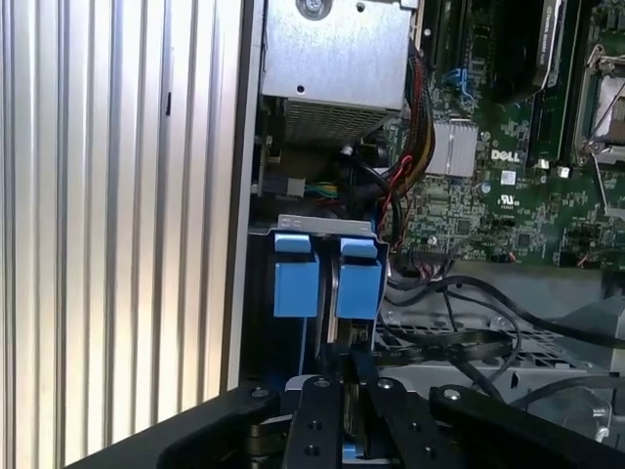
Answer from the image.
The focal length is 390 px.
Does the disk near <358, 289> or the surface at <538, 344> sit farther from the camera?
the surface at <538, 344>
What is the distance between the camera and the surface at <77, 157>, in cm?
30.1 cm
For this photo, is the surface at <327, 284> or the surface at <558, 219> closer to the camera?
the surface at <327, 284>
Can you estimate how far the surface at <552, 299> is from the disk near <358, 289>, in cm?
27.4 cm
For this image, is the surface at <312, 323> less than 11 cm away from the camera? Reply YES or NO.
NO
